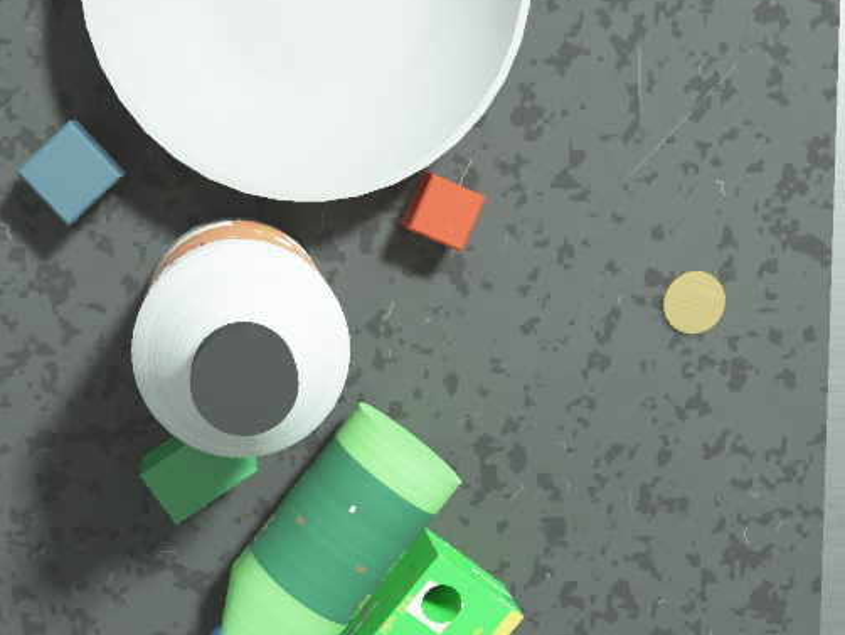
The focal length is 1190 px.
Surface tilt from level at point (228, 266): 54 deg
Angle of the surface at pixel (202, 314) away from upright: 36 deg
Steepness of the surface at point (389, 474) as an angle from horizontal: 14 deg
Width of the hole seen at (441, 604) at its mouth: 1.6 cm
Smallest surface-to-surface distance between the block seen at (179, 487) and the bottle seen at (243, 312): 0.7 cm
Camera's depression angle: 76 deg
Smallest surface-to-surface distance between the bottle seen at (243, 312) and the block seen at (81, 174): 3.1 cm
